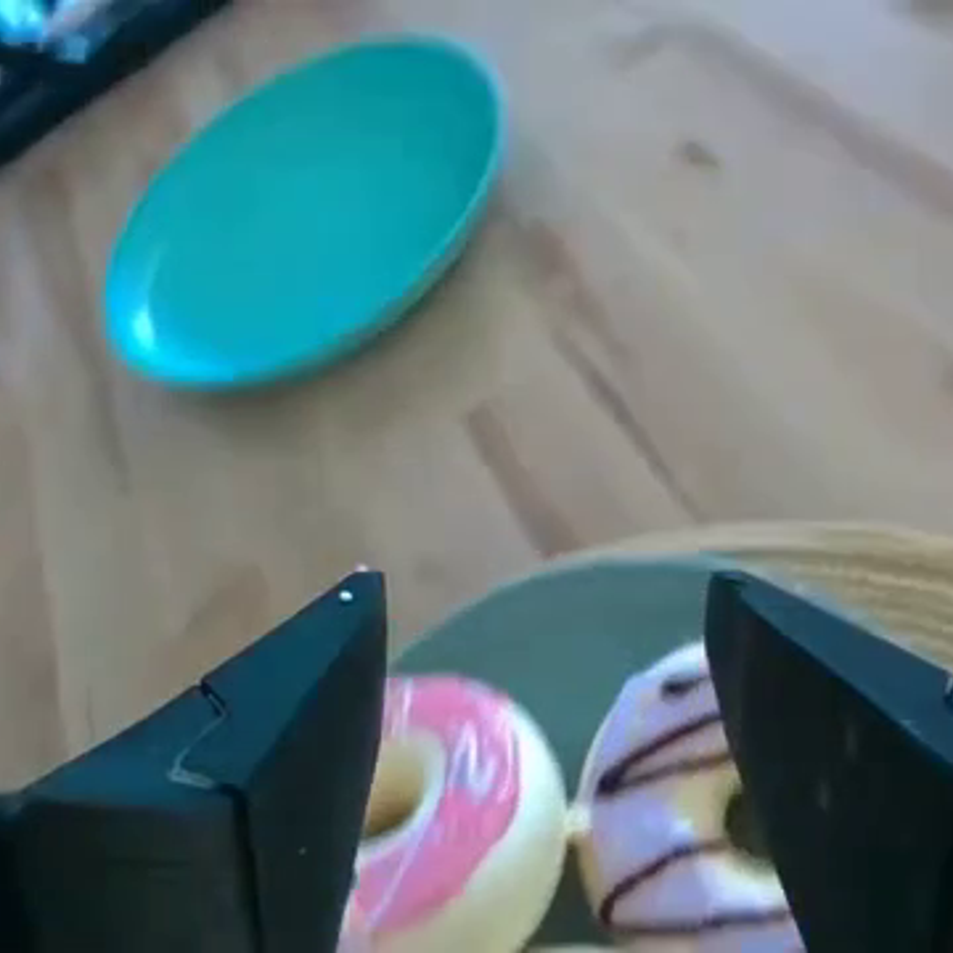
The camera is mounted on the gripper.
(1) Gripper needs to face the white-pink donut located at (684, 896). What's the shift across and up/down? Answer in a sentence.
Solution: I'd say 3.0 cm to the right and 8.5 cm down.
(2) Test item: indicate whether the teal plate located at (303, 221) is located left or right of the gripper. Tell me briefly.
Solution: Looks like left.
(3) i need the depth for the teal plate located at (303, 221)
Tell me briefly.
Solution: 39.6 cm, roughly.
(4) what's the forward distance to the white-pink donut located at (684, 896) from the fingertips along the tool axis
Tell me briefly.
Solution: Roughly 3.6 cm ahead of the tips.
